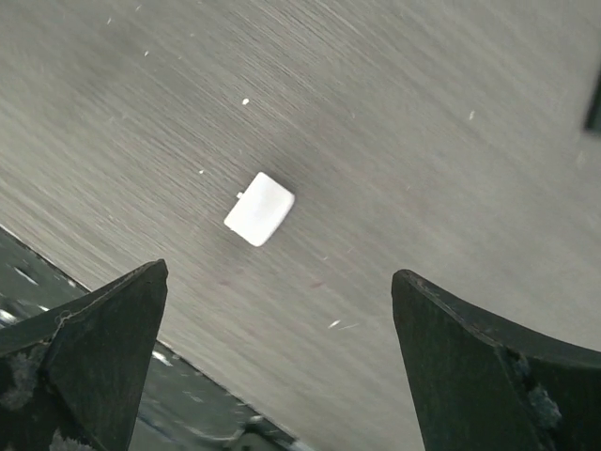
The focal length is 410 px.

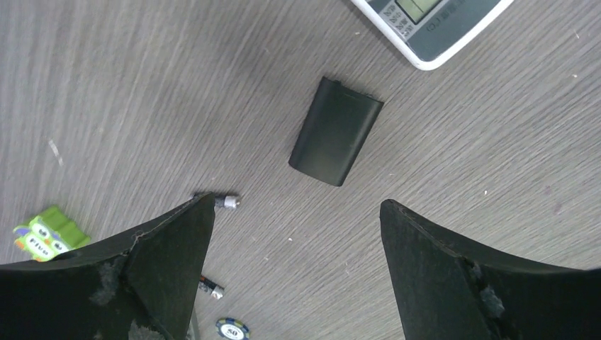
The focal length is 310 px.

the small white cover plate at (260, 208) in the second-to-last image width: 4.0 cm
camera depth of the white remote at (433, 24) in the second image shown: 14.2 cm
